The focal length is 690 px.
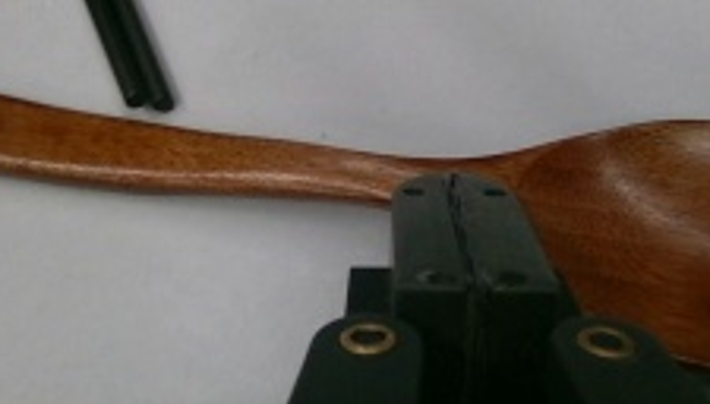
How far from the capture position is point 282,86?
131 millimetres

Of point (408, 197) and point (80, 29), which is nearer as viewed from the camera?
point (408, 197)

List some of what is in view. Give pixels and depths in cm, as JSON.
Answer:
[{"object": "wooden spoon", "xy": [657, 225], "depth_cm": 9.1}]

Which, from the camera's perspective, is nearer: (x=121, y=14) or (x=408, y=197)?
(x=408, y=197)

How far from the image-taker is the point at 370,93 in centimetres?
12.8

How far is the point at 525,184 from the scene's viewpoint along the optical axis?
0.10 metres

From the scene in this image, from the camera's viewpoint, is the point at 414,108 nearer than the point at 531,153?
No

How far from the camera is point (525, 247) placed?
0.257 feet

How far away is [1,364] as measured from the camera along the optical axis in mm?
119

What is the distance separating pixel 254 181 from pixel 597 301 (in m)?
0.06

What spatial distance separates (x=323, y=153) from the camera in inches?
4.54

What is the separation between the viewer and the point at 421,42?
0.427 feet

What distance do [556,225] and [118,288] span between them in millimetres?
75

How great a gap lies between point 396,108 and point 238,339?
4.9 centimetres

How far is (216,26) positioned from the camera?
0.14 metres

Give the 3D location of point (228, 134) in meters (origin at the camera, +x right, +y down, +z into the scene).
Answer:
(-0.023, -0.013, 0.126)

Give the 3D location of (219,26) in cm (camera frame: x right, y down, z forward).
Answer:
(-2.7, -3.6, 13.9)
